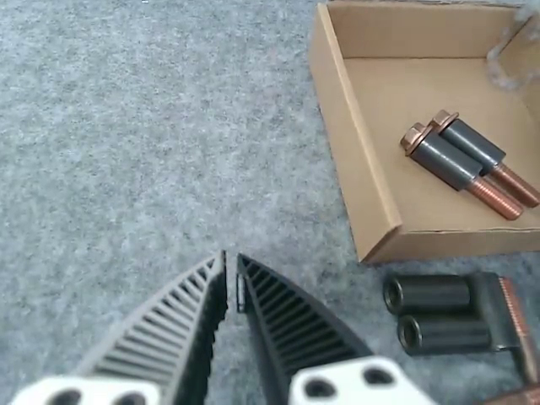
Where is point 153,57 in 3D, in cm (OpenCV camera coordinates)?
(-7.8, -10.0, 25.9)

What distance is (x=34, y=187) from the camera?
0.205m

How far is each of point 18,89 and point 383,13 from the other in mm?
240

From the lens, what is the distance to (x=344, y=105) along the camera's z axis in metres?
0.207

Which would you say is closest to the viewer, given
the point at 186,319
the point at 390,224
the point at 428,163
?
the point at 186,319

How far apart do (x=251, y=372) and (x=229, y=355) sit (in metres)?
0.012

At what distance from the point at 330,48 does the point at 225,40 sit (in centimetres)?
8.9

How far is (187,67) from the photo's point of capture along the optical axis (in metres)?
0.258

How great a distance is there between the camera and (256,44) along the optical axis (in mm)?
275

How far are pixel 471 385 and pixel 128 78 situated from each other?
25.9cm

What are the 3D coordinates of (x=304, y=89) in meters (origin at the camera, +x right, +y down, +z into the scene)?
(0.023, -0.079, 0.258)

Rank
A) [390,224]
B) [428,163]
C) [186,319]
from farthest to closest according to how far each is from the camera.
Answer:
1. [428,163]
2. [390,224]
3. [186,319]

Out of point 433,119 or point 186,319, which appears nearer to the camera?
point 186,319

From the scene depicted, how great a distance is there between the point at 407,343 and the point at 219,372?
0.088 metres

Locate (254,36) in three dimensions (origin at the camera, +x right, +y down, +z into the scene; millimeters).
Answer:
(-11, -123, 279)

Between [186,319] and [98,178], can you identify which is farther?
[98,178]

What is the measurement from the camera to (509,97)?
0.277m

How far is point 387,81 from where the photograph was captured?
0.903ft

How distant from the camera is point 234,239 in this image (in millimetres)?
199

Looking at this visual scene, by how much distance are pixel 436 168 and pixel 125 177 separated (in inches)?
7.19

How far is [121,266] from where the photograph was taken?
18.9cm

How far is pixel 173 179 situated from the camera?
214 mm
